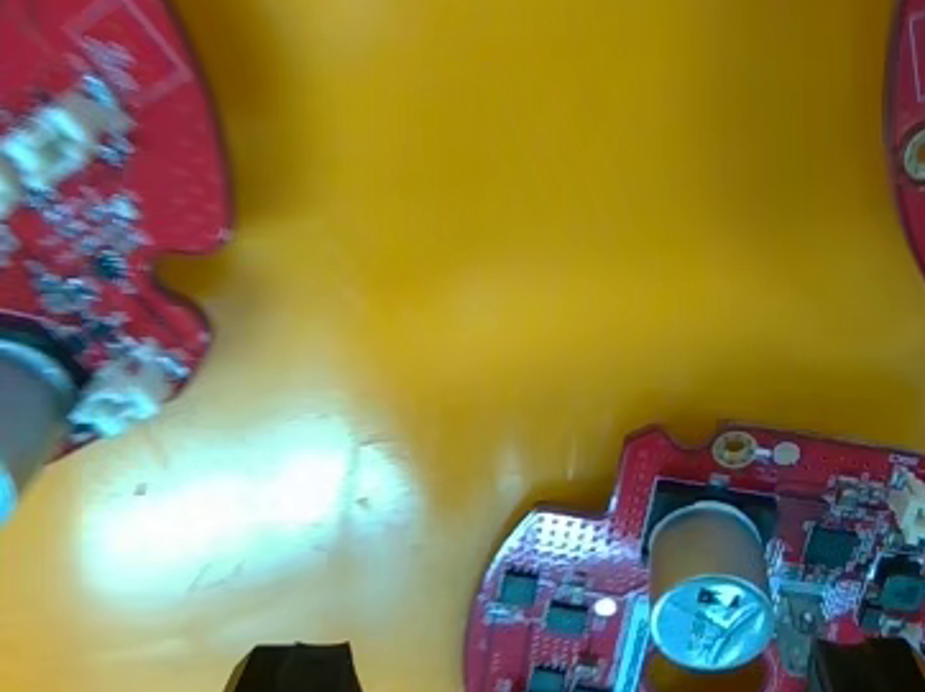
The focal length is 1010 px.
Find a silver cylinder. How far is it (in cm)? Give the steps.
Location: (709, 578)
Edges: (705, 501), (715, 669)
Apparent size = sqrt((715 - 705)^2 + (669 - 501)^2) = 168 px
True size ≈ 2.1 cm
Distance = focal length * true size / apparent size = 1010 * 2.1 / 168 = 12.6 cm
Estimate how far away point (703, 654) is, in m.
0.129
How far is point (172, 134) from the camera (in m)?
0.100
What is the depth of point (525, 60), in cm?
11.6
